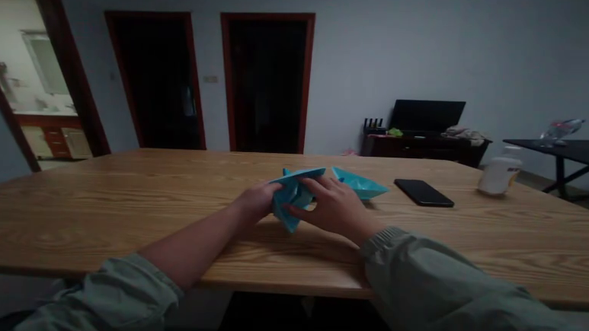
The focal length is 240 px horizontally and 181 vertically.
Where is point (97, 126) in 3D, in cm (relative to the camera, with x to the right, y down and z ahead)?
(-188.0, -48.7, 223.3)

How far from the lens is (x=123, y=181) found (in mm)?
596

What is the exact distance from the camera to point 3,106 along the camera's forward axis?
1.51 m

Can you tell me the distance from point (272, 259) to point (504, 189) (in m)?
0.62

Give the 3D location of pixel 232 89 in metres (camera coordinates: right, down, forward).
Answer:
(-0.662, -1.063, 2.568)

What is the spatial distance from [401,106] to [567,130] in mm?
1215

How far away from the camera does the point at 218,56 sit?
2.38m

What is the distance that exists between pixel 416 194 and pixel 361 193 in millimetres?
142

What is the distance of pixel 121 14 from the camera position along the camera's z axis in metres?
2.03

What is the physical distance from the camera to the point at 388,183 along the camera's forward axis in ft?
2.10

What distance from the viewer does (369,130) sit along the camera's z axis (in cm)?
251.7

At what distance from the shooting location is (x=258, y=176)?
66.9 centimetres

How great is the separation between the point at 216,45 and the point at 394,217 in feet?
8.66

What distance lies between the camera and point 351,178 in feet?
1.87

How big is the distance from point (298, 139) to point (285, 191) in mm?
2399

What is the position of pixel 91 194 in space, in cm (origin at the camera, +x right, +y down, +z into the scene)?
(-46.0, 8.6, 51.7)

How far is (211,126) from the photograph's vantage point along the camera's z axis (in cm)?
262.9
